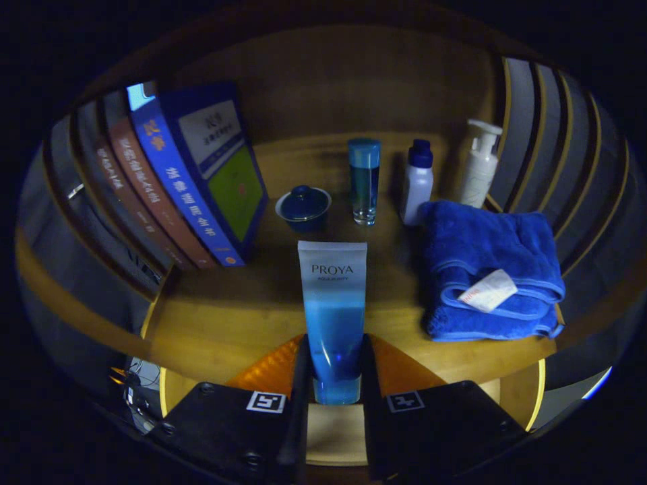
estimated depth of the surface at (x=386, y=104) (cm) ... 24.2
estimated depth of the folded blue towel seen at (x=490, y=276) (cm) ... 14.2
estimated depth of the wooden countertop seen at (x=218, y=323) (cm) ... 22.5
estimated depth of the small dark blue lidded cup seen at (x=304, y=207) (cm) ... 27.7
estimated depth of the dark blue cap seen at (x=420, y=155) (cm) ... 21.9
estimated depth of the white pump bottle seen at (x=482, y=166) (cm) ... 21.2
